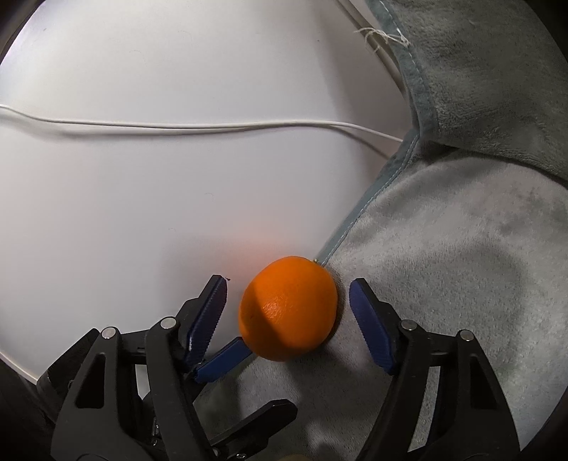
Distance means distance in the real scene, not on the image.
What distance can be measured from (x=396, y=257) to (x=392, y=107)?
0.108 meters

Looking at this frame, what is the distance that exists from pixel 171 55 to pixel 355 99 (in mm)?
112

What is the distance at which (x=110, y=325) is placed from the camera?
0.360 ft

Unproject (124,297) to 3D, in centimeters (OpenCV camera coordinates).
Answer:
(-10.7, 4.9, 11.0)

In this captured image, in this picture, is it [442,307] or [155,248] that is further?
[155,248]

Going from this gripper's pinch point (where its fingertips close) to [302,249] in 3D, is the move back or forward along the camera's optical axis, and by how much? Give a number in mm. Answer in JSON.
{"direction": "forward", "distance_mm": 21}

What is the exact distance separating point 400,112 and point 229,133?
127 mm

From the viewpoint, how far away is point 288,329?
0.340 ft

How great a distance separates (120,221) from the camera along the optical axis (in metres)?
0.094

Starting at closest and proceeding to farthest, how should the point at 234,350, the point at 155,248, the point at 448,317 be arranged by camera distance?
the point at 448,317, the point at 155,248, the point at 234,350

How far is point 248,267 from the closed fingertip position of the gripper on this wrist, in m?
0.028

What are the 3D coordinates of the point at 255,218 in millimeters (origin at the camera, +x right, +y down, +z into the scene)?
(-17, -3, 128)

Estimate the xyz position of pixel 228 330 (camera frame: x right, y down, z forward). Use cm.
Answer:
(-4.5, 8.5, 15.6)

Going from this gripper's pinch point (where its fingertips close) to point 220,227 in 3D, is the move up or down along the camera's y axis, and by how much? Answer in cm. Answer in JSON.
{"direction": "up", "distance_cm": 3.5}

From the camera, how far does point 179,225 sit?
111mm

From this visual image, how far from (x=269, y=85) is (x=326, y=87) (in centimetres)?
3.6

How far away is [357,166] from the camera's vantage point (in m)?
0.140

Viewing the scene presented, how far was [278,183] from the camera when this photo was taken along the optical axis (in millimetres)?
124

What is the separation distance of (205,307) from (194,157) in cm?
7.2

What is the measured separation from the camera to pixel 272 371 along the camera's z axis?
0.137 metres

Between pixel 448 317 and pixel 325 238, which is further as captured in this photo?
pixel 325 238

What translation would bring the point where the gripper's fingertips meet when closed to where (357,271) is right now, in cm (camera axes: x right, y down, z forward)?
(4.4, -0.7, 0.2)

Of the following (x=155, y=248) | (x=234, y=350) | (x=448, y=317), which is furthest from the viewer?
(x=234, y=350)

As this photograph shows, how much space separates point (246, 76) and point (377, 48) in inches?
3.98

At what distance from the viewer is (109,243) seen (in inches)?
3.74

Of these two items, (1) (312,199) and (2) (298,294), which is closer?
(2) (298,294)

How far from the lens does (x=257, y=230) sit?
0.131 m
